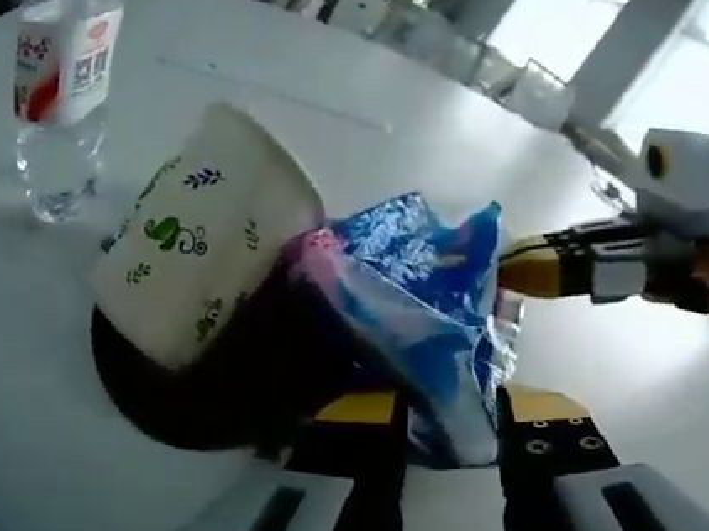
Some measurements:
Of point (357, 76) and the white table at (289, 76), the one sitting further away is point (357, 76).
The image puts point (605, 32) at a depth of 194.8cm.
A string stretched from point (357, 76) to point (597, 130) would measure 242.6cm.
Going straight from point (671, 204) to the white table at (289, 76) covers 44.3cm.
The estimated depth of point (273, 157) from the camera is 11.2cm.
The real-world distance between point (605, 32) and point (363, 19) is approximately 206.6cm.
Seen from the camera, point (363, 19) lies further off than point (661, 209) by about 221.0cm.
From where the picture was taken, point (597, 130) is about 204.6cm away.
